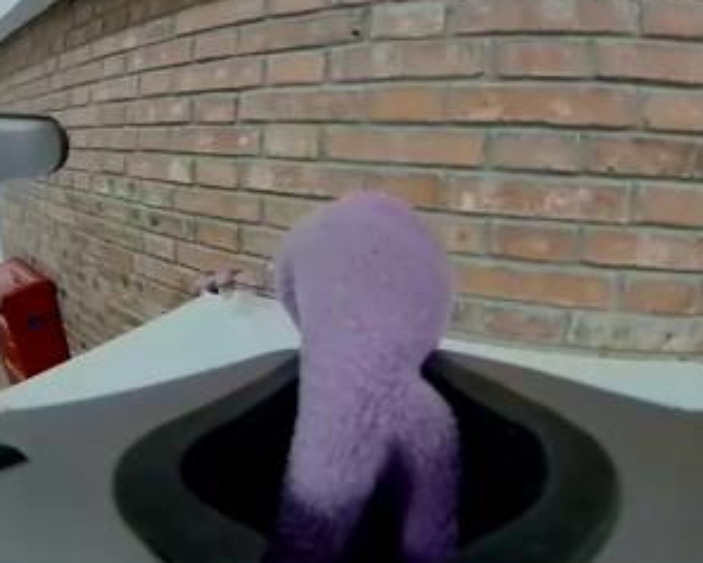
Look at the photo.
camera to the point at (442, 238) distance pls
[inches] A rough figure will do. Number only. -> 19
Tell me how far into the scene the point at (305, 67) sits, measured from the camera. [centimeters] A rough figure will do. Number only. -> 47
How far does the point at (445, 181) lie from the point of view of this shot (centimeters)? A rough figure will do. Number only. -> 45
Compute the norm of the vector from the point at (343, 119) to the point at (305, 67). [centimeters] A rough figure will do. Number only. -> 11
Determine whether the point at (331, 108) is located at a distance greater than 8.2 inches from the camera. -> yep
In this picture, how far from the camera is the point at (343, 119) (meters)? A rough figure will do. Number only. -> 0.47
